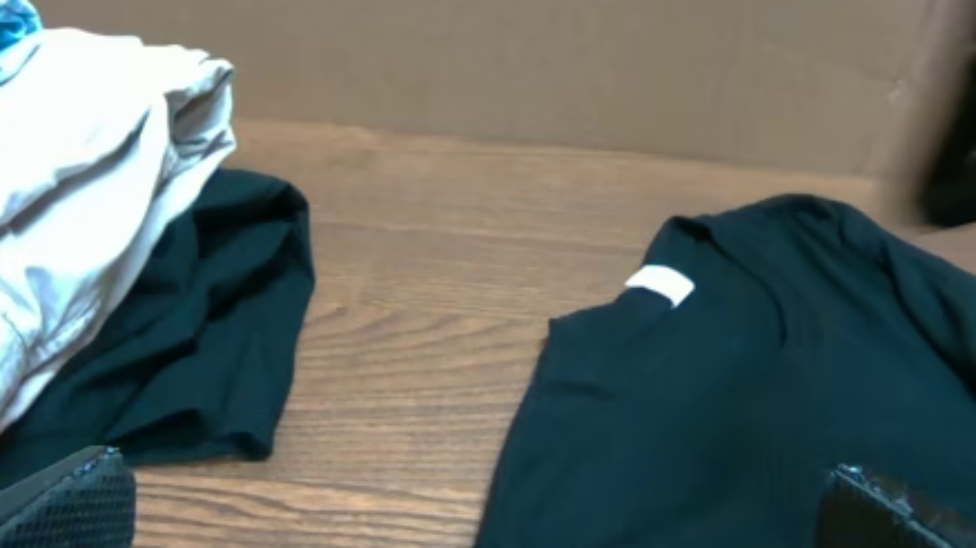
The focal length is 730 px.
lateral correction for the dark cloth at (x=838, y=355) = right
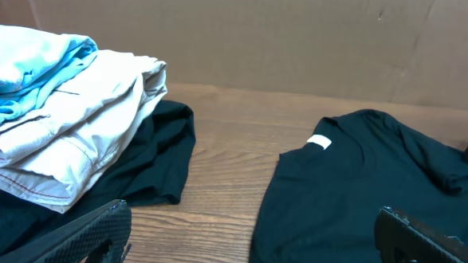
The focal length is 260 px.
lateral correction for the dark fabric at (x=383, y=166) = right
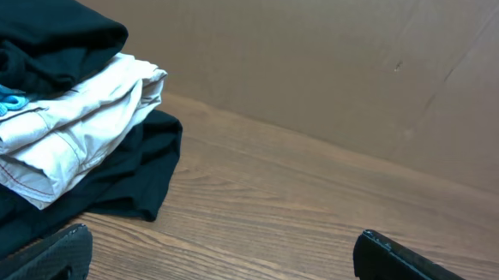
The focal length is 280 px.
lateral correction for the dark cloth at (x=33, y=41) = left
